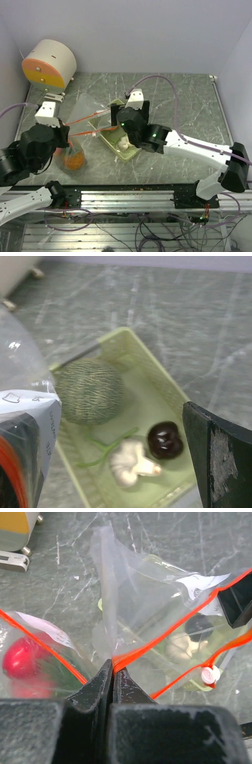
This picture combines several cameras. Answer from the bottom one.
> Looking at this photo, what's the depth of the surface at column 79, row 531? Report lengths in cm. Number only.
60.9
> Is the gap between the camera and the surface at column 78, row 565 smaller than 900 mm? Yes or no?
yes
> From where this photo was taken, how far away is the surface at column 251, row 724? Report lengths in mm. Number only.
481
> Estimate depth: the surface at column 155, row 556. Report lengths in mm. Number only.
608
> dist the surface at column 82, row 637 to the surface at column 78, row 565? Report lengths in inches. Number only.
8.4
